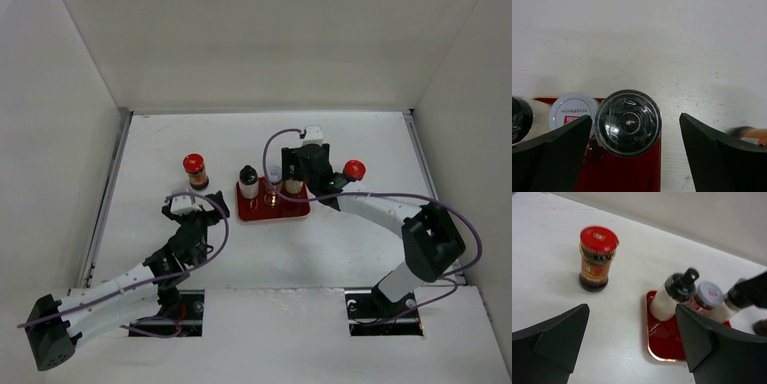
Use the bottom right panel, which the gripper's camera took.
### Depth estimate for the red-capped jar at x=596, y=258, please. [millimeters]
269 mm

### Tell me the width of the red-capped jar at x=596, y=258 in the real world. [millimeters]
56 mm

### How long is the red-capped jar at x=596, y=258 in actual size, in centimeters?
12.3 cm

